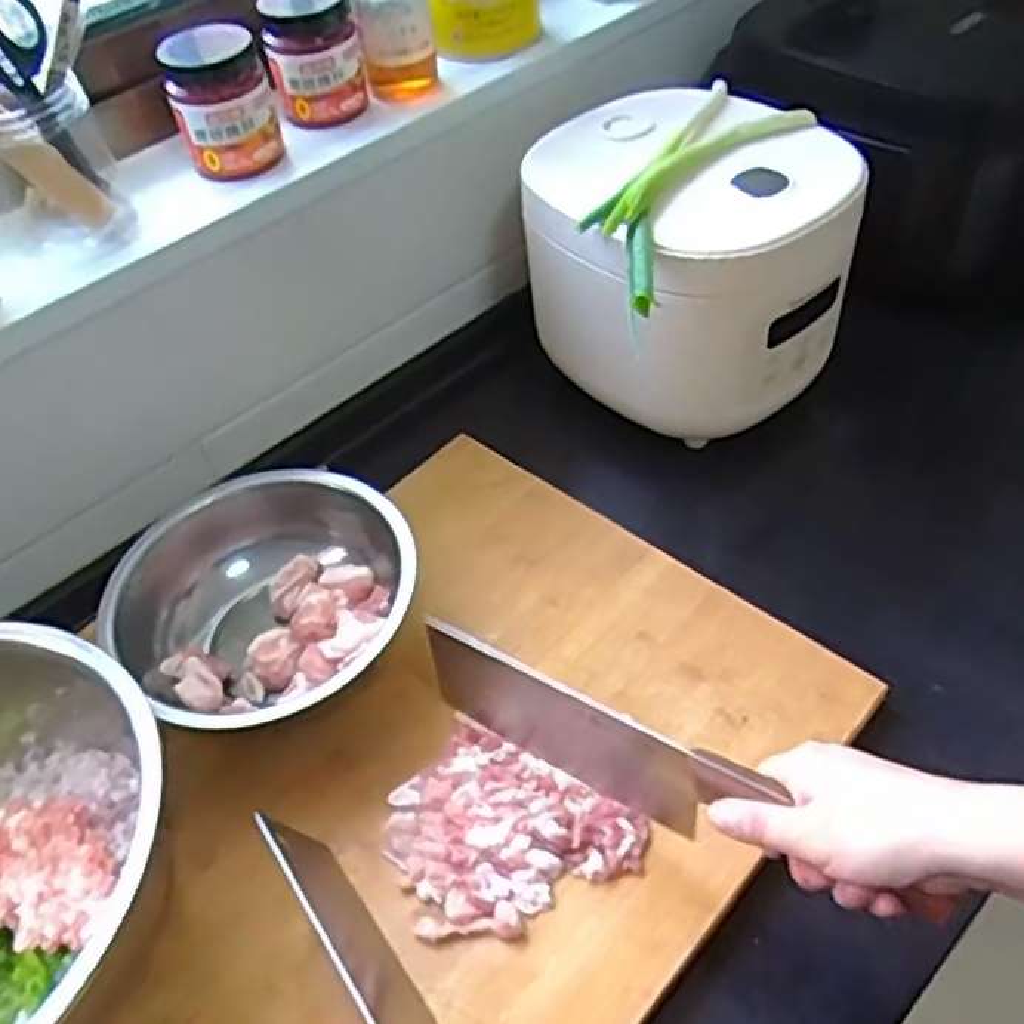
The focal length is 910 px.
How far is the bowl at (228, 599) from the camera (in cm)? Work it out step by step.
Edge pixels: (99, 601), (411, 599)
Physical span: about 21.2 cm
Span in the image = sqrt((411 - 99)^2 + (601 - 599)^2) = 312 px
Distance = focal length * physical span / span in the image = 910 * 21.2 / 312 = 61.8 cm
